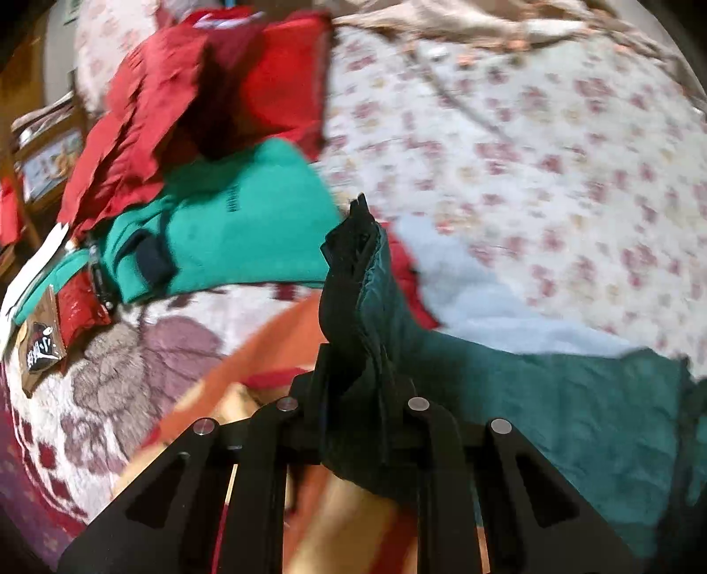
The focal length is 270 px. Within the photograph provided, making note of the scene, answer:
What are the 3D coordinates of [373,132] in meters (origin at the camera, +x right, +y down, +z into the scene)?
(0.035, -0.233, 0.358)

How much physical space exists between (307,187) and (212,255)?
0.133 metres

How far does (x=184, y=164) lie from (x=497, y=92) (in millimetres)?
421

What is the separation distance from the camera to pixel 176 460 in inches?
1.97

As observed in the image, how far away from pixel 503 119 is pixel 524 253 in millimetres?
194

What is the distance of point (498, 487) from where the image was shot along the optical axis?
47mm

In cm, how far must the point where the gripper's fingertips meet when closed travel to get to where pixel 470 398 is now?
9.9

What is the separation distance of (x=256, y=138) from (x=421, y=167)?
228mm

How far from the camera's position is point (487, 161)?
1.006 ft

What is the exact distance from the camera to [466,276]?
266 mm

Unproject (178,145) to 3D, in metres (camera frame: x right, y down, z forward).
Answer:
(-0.202, -0.169, 0.240)

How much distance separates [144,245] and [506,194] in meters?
0.401

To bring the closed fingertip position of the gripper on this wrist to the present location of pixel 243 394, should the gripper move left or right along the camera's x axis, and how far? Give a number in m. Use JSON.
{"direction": "left", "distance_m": 0.073}

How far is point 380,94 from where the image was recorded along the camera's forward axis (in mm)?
343

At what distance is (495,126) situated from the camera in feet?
0.971

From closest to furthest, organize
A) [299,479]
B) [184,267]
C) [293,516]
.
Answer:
[293,516], [299,479], [184,267]

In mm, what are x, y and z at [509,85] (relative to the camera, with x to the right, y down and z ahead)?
(223, -286, 252)

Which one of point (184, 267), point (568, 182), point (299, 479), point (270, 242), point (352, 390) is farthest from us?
point (568, 182)

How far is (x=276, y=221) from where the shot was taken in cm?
24.7

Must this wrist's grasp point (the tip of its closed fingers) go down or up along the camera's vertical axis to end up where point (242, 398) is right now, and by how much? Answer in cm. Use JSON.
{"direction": "down", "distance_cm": 3.9}

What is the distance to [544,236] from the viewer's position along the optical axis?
280 millimetres

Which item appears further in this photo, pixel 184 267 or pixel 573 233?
pixel 573 233

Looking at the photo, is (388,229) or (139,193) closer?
(139,193)

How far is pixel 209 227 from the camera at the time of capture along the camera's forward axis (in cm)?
21.5

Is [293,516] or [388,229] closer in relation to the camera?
[293,516]

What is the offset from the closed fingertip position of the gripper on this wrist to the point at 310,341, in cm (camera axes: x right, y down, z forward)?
(-3.3, 1.0, 9.6)

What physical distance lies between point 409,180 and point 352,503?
36.7cm
